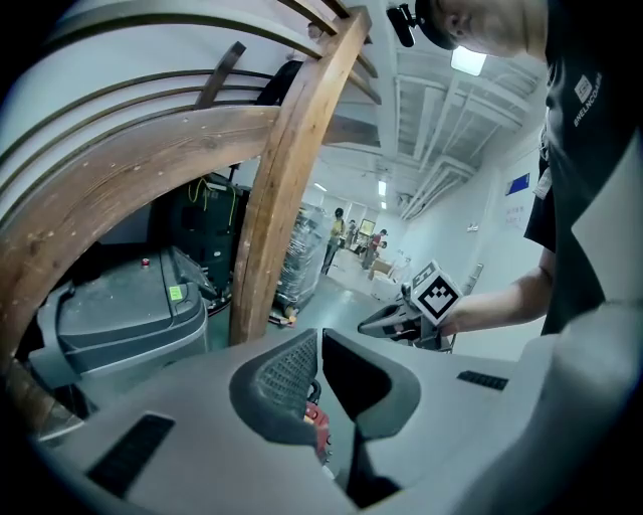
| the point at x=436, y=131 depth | 1.09 m |
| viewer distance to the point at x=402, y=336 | 0.24 m |
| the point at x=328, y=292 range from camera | 2.39 m |
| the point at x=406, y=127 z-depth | 1.60 m |
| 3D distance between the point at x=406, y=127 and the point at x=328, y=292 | 2.74 m |
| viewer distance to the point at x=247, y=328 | 0.67 m |
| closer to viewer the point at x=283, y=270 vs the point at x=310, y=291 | the point at x=283, y=270 |
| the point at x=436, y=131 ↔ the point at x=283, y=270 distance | 2.08 m |
